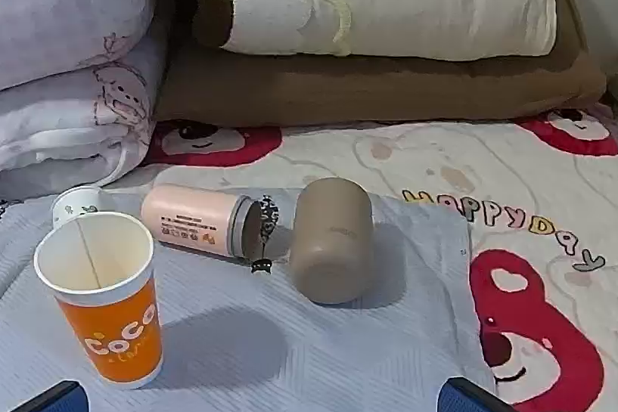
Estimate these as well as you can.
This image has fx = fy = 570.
From where the picture was taken, the orange cup seen at (98, 261) is about 436 millimetres away.
The maximum extent of the orange cup seen at (98, 261) is roughly 141 millimetres.
